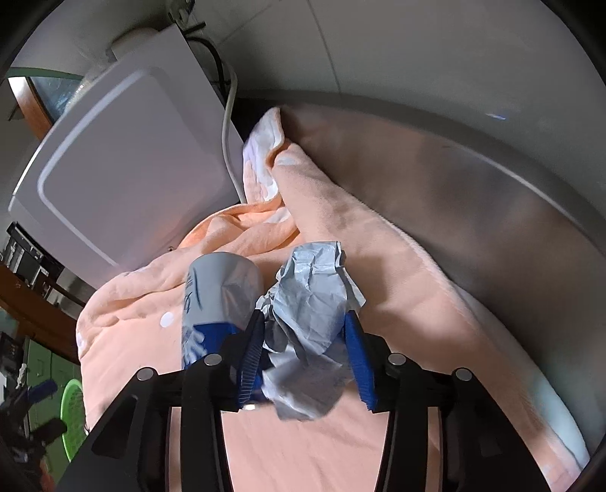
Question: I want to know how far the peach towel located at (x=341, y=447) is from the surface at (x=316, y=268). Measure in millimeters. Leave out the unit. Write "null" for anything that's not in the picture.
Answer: 126

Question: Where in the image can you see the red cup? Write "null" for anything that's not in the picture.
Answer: null

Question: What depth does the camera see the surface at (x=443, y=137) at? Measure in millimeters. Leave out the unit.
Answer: 90

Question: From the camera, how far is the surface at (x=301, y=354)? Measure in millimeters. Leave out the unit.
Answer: 112

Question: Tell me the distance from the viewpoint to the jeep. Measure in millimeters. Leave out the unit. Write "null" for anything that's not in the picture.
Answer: null

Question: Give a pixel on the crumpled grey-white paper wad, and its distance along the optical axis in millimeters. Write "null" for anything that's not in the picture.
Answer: (x=309, y=322), 115 mm

